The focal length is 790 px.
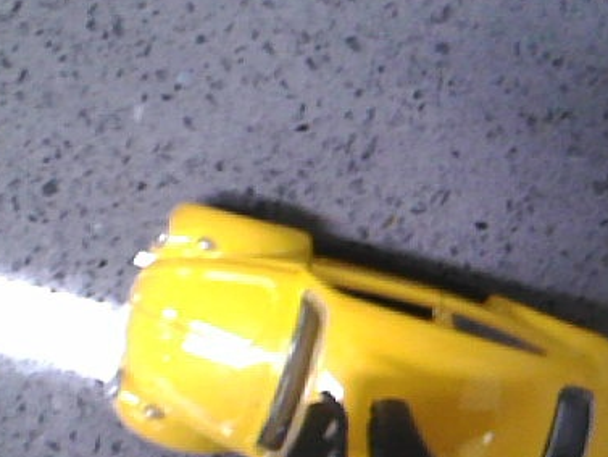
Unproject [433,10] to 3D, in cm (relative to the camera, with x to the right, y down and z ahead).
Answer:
(2.8, -4.7, 17.1)

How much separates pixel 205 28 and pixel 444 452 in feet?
0.335

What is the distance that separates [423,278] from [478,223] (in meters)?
0.017

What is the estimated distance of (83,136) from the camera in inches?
6.91

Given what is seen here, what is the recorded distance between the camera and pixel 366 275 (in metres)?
0.151

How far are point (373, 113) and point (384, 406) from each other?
0.256ft

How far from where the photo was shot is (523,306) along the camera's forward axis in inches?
6.14

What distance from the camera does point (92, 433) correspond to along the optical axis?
0.175m

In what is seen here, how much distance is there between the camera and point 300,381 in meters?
0.138

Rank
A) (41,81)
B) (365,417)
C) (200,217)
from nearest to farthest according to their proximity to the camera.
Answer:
(365,417) → (200,217) → (41,81)

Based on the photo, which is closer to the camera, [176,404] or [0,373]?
[176,404]

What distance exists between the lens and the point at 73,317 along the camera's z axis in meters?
0.176

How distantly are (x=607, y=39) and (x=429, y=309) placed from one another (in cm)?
7.5

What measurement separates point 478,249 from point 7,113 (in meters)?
0.106

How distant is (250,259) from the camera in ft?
0.493

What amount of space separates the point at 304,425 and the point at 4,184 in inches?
4.06

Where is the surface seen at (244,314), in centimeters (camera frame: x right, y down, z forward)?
(-1.1, 1.6, 14.5)

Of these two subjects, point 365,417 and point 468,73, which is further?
point 468,73

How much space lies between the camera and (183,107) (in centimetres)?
17.4

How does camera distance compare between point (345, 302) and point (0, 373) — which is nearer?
point (345, 302)

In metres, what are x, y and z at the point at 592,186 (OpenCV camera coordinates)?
(0.063, -0.009, 0.169)

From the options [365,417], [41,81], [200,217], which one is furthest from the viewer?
[41,81]

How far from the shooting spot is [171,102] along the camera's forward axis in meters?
0.175
